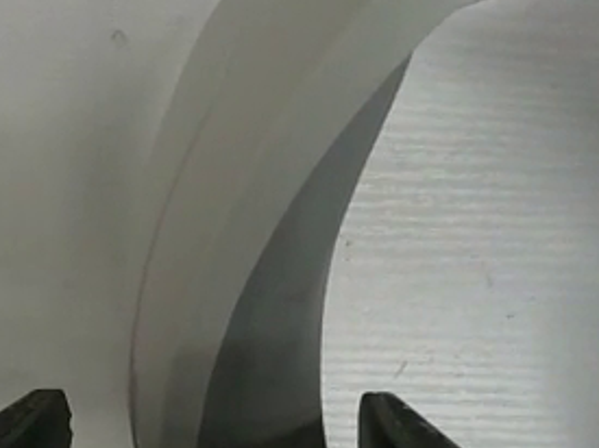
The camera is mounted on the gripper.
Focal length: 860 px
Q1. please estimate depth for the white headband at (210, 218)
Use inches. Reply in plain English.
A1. The distance between the lens and the white headband at (210, 218) is 4.4 in.

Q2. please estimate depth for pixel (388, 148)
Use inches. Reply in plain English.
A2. The distance between the lens and pixel (388, 148) is 6.8 in.

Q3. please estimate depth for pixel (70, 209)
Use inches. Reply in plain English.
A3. The distance between the lens and pixel (70, 209) is 6.4 in.

